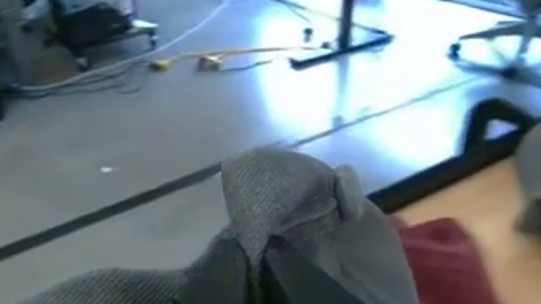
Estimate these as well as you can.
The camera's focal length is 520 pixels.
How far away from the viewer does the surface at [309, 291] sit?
8.0 cm.

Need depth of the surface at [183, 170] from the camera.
212.4 cm.

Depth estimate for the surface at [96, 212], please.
185.3 cm.

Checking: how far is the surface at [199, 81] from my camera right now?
290.4 cm.

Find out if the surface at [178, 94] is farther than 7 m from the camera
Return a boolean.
False

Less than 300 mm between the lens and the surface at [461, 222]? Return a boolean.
False

